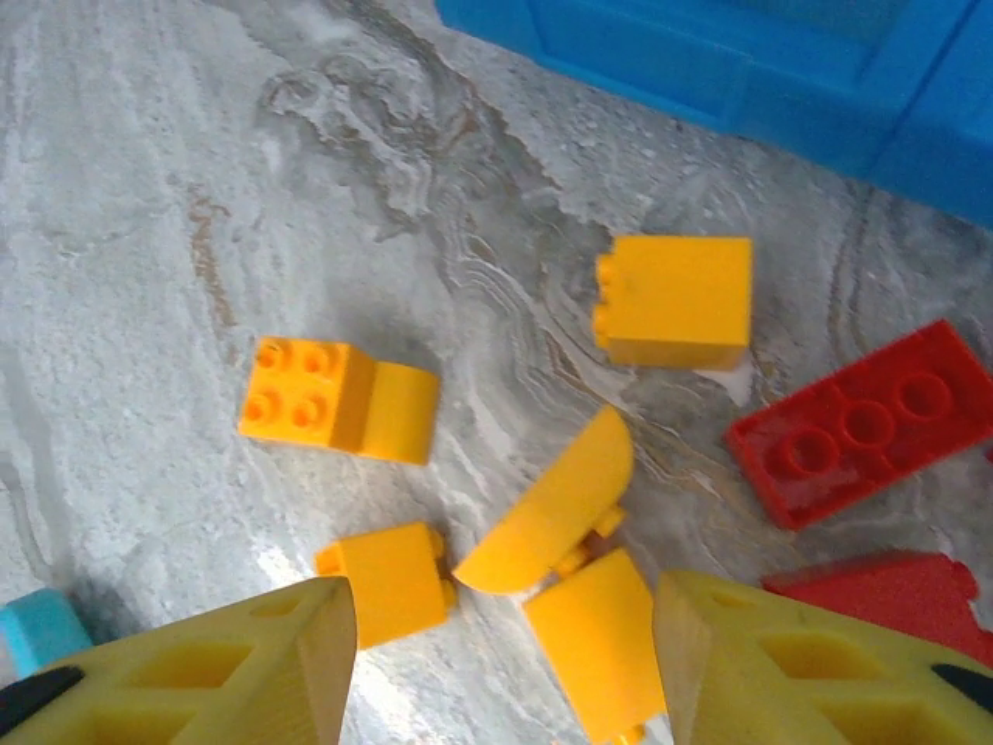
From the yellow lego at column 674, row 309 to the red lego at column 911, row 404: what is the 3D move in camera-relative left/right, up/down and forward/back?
6.3 cm to the right, 2.6 cm down and 0.4 cm back

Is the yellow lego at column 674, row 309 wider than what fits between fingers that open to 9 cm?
no

